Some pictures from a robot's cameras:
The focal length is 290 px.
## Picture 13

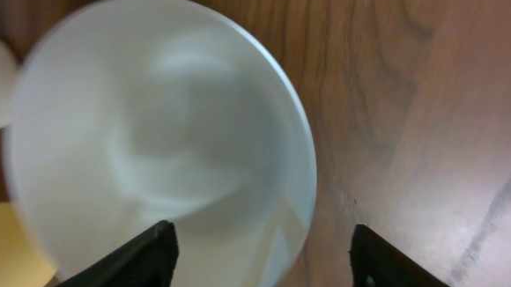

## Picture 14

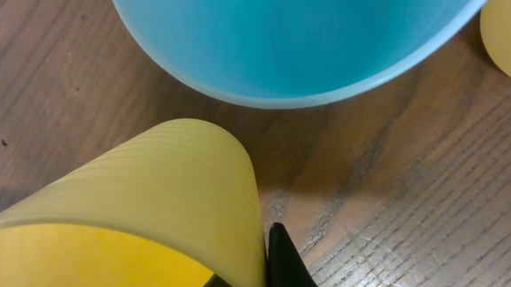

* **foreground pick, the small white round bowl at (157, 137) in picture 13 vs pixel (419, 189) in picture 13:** pixel (419, 189) in picture 13
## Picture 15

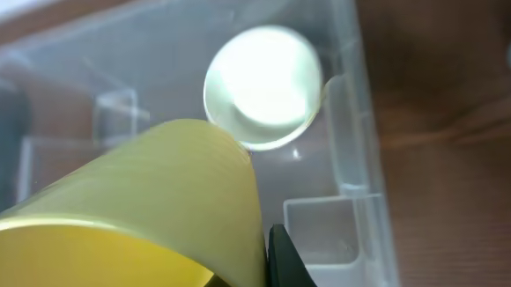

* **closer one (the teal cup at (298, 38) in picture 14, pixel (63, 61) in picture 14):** the teal cup at (298, 38) in picture 14
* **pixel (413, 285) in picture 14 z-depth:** 0.12 metres
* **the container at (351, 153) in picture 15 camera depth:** 0.21 metres
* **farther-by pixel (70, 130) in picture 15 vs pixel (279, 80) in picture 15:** 0.14 metres
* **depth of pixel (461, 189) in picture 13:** 0.12 metres
